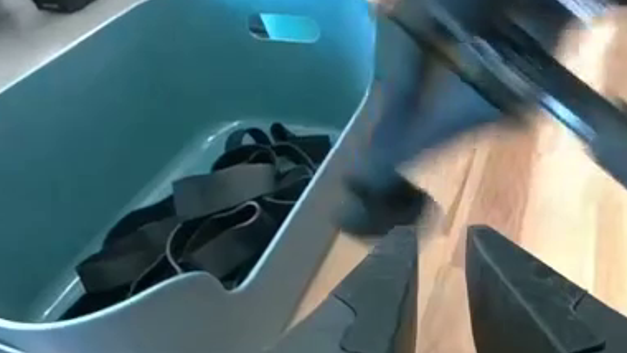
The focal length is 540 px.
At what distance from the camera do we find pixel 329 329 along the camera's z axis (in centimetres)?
6.5

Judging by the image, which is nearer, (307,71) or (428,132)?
(428,132)

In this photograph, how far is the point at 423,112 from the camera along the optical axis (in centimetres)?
19.8

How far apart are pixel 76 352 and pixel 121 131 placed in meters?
0.227

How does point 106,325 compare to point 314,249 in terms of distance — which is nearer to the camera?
point 106,325

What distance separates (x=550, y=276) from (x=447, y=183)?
29.8 centimetres

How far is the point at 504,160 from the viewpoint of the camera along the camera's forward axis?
14.73 inches

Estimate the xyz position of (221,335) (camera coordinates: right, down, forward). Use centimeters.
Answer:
(-3.7, 6.7, 23.7)

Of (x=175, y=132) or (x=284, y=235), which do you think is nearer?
(x=284, y=235)

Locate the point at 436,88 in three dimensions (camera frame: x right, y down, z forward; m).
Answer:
(0.045, -0.032, 0.188)

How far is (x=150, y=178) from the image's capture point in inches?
16.49

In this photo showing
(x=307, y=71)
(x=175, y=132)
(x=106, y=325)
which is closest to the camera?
(x=106, y=325)

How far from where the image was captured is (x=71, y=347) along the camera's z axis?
7.68 inches

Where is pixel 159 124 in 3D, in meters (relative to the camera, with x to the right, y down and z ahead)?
(-0.114, -0.040, 0.426)

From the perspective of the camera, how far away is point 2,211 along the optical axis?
331 millimetres

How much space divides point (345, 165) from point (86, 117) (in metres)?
0.177

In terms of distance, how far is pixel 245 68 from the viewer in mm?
433

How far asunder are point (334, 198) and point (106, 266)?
0.129 metres

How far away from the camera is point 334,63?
392mm

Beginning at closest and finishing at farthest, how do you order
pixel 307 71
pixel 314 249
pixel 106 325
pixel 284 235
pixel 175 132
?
pixel 106 325, pixel 284 235, pixel 314 249, pixel 307 71, pixel 175 132

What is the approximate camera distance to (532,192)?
0.346 metres

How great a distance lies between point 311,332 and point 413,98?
0.147 m

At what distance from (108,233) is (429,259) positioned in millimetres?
213
